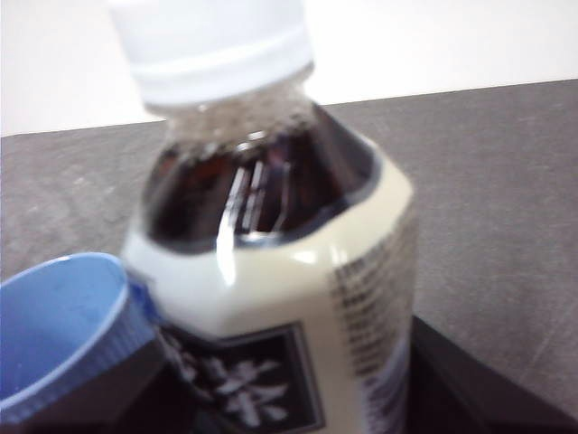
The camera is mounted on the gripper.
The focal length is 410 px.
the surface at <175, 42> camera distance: 6.3cm.
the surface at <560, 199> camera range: 32.1cm.
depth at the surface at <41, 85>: 72.1cm.
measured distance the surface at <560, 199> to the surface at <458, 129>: 15.9cm.
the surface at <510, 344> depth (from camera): 22.9cm.
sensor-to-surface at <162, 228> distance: 7.1cm.
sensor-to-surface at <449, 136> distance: 44.6cm.
